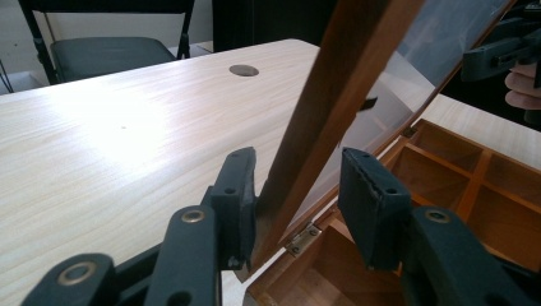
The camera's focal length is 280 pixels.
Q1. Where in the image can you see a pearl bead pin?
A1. no pearl bead pin in view

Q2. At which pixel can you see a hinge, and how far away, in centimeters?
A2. [303, 237], 15 cm

